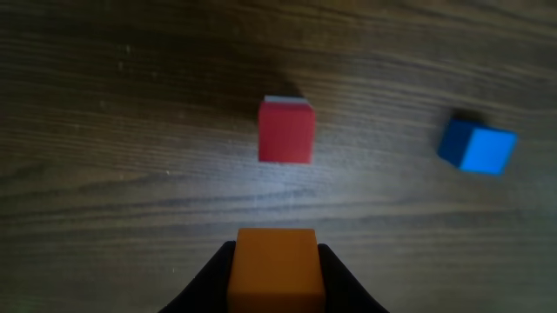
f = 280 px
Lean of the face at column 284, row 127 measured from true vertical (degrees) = 88
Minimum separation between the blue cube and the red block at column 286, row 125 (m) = 0.095
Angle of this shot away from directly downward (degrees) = 19
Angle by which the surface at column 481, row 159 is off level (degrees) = 2
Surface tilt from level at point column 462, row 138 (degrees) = 89
